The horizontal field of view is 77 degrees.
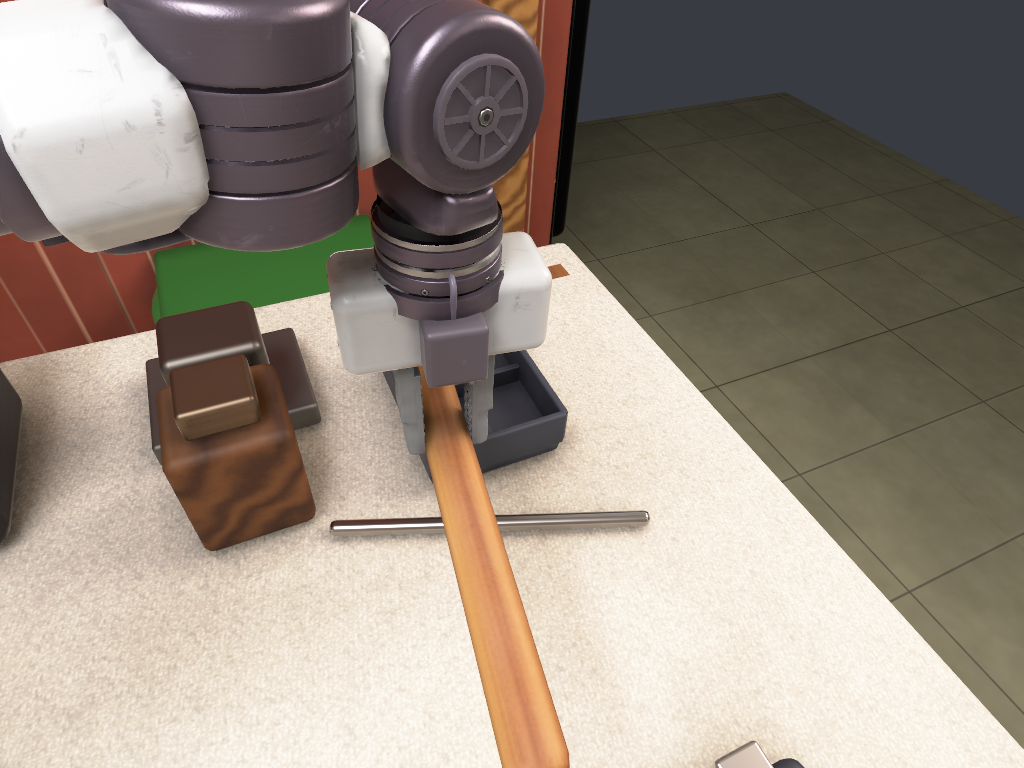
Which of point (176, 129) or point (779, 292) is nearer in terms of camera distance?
point (176, 129)

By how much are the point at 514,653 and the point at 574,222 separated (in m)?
2.27

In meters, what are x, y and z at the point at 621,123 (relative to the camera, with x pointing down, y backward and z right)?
(-1.257, -3.118, 0.528)

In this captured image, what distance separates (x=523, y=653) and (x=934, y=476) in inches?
66.93

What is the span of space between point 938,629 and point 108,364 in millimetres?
1569

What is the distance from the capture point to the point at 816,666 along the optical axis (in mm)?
529

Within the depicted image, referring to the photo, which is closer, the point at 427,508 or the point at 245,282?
the point at 427,508

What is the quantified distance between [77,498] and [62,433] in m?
0.10

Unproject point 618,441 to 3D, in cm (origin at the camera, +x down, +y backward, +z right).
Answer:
(6.2, -69.3, 11.4)

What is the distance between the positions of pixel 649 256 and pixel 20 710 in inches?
83.67

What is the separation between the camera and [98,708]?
19.01 inches

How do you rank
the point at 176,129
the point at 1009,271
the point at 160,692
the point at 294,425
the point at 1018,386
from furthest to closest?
the point at 1009,271
the point at 1018,386
the point at 294,425
the point at 160,692
the point at 176,129

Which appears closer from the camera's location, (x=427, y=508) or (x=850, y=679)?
(x=850, y=679)

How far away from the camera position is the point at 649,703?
0.50 m

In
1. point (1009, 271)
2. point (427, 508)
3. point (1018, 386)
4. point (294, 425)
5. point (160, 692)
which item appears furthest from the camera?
point (1009, 271)

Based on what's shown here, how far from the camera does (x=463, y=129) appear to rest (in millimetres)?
247

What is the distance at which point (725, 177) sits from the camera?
108.65 inches

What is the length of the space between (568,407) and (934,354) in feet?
5.77

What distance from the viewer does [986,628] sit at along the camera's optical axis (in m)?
1.35

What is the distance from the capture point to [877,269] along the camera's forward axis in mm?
2301

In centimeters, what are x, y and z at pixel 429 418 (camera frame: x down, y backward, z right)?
(2.2, -41.8, -5.3)

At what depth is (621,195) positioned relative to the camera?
2607 millimetres

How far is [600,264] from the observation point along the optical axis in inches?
88.50
